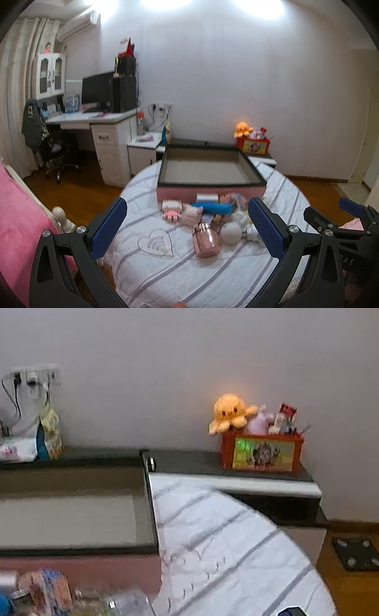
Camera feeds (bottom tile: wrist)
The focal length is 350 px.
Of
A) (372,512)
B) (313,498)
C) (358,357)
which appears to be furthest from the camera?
(372,512)

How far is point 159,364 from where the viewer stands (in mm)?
1470

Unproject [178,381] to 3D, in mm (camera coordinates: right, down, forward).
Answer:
(-39, -348, 1497)

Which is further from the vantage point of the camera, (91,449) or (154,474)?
(91,449)

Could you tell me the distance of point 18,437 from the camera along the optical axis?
1.543 m

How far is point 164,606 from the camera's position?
31.8 centimetres

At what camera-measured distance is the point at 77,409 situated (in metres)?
1.530

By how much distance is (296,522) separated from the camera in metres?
1.305

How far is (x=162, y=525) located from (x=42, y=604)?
21.4cm

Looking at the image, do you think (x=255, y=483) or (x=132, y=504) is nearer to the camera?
(x=132, y=504)

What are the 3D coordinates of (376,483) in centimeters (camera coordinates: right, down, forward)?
(99.3, 7.9, 167.0)

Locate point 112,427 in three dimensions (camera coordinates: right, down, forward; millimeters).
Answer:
(-346, -157, 1566)

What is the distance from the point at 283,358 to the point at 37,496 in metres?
1.271

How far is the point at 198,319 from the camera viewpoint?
55.26 inches

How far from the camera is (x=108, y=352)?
4.740 feet

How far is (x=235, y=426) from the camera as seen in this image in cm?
136.2

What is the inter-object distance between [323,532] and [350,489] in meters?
0.486

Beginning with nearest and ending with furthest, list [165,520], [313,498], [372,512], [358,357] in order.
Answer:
1. [165,520]
2. [313,498]
3. [358,357]
4. [372,512]

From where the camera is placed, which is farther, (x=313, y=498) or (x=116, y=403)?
(x=116, y=403)

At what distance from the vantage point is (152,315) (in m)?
1.394

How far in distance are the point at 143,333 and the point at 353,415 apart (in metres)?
1.026

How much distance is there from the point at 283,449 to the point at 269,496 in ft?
0.738

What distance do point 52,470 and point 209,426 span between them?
1.118m
